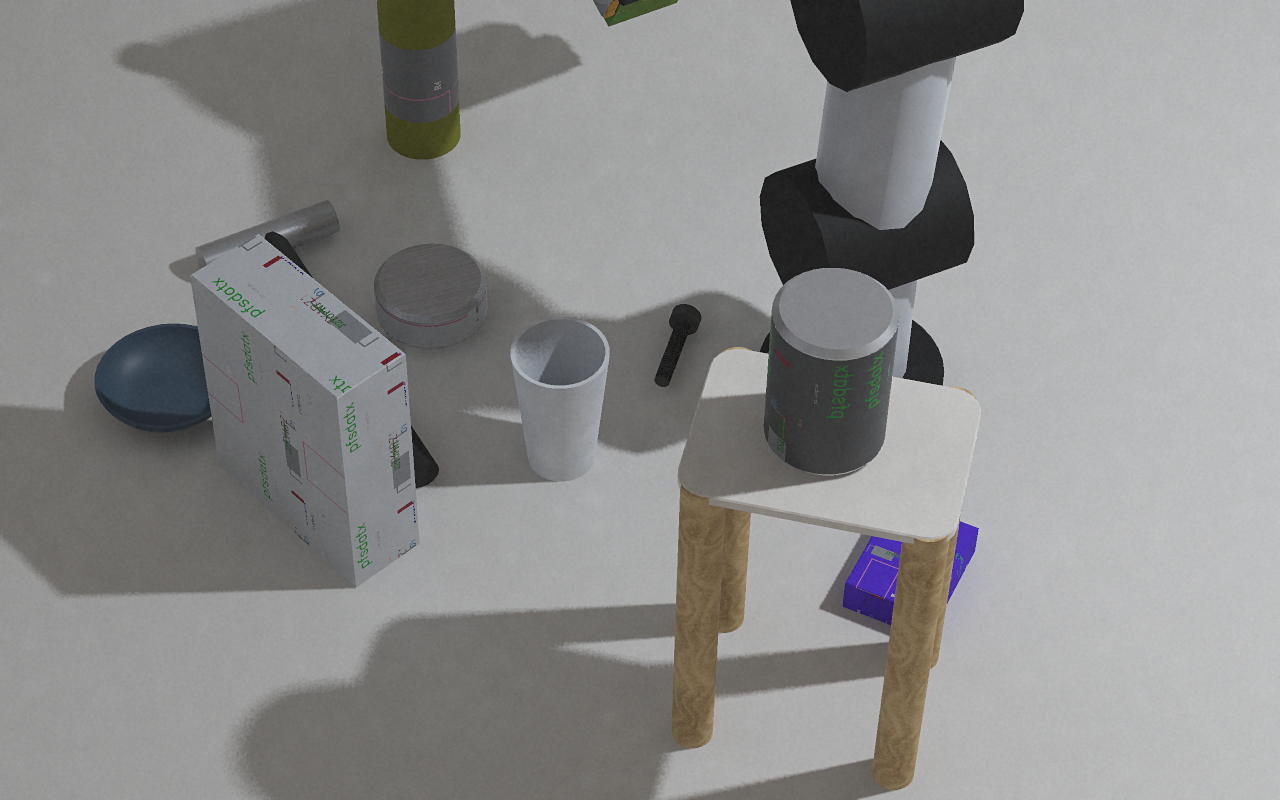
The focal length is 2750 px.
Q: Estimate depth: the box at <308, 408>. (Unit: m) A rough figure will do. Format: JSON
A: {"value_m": 1.8}
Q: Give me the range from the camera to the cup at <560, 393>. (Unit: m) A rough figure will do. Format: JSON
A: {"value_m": 1.9}
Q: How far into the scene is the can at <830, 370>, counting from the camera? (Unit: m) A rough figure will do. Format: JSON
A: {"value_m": 1.6}
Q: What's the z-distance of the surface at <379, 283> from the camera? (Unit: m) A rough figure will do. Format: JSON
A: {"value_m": 2.1}
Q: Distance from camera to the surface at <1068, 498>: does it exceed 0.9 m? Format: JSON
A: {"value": true}
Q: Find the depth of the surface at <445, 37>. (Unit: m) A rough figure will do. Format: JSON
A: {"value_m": 2.1}
